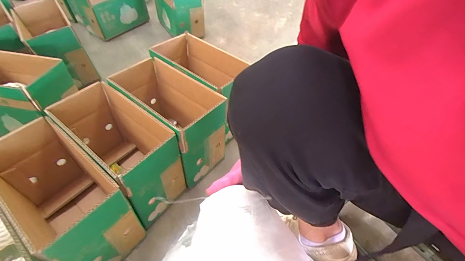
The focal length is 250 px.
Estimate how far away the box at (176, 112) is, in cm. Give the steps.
Edges: (142, 60), (220, 161)
Real size ≈ 33.7 cm
Apparent size = sqrt((220 - 142)^2 + (161 - 60)^2) = 128 px
Depth = focal length * real size / apparent size = 250 * 33.7 / 128 = 65.8 cm
